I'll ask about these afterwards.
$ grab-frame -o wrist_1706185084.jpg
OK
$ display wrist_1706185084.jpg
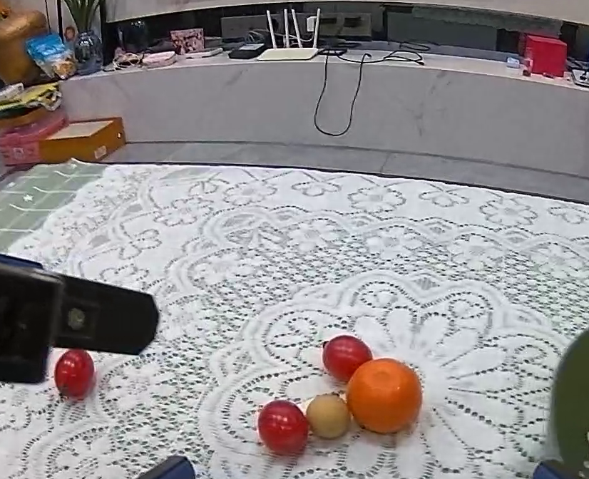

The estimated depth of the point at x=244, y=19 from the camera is 200 centimetres.
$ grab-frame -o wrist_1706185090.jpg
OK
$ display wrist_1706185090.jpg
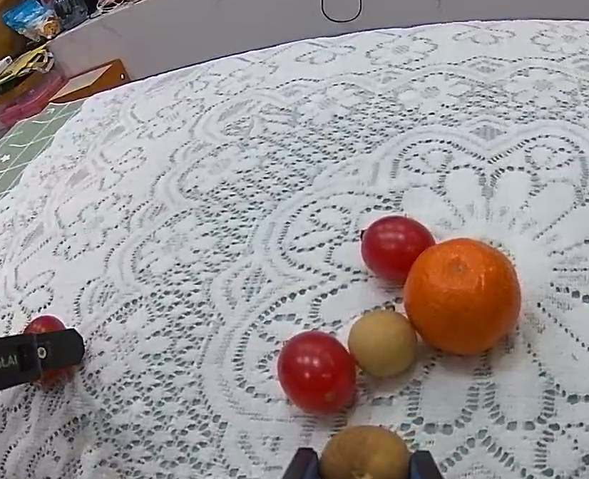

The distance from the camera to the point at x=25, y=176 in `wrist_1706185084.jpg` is 77 centimetres.
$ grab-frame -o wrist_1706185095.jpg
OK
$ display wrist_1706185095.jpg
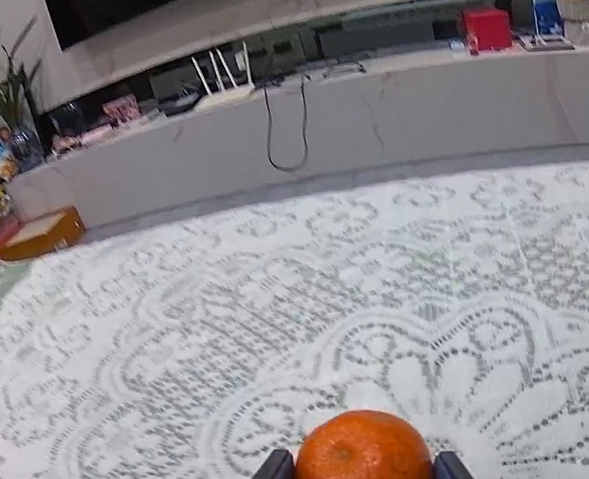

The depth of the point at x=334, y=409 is 26 centimetres.
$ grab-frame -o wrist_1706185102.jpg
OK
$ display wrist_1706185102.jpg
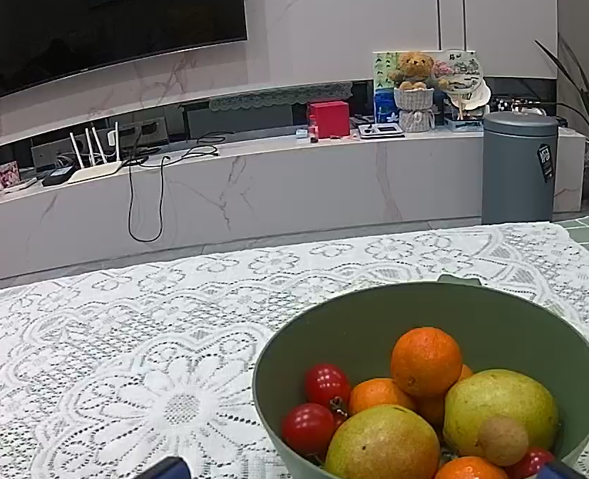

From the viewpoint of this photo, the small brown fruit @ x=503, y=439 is 25 centimetres away.
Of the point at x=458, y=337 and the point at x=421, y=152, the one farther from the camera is the point at x=421, y=152.
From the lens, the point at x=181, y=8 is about 179 centimetres away.
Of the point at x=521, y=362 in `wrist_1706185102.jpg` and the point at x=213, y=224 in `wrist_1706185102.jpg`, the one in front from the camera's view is the point at x=521, y=362 in `wrist_1706185102.jpg`.
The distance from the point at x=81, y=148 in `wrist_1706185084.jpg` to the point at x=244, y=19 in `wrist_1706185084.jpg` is 80 centimetres.
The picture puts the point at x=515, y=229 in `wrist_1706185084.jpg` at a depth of 50 centimetres.
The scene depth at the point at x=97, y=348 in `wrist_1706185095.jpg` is 38 centimetres.
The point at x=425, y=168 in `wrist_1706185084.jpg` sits 168 centimetres from the camera.
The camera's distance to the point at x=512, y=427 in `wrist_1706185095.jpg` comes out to 21 centimetres.
